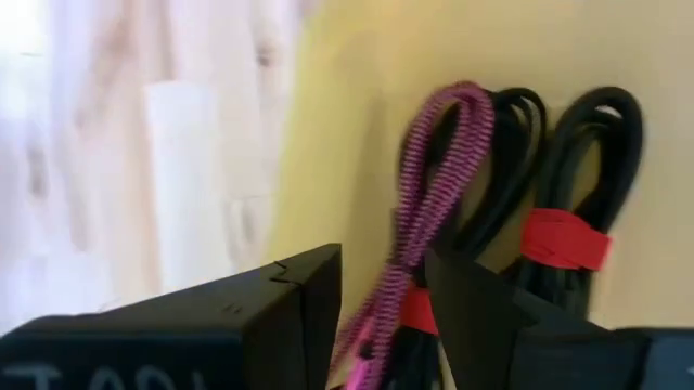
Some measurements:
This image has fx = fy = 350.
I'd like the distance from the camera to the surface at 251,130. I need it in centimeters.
I'd estimate 17.9 centimeters.
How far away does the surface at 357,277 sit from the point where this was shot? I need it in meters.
Around 0.165 meters.
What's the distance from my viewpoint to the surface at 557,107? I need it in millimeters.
The depth is 147 millimeters.
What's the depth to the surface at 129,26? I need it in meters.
That's 0.198 meters.
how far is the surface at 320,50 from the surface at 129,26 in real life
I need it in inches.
Straight line: 4.6 inches.
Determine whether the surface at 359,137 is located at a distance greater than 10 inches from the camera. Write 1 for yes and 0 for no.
0
